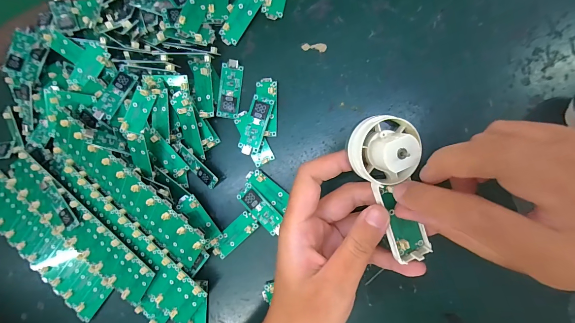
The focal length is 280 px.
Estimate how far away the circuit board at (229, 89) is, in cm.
25.5
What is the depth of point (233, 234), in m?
0.253
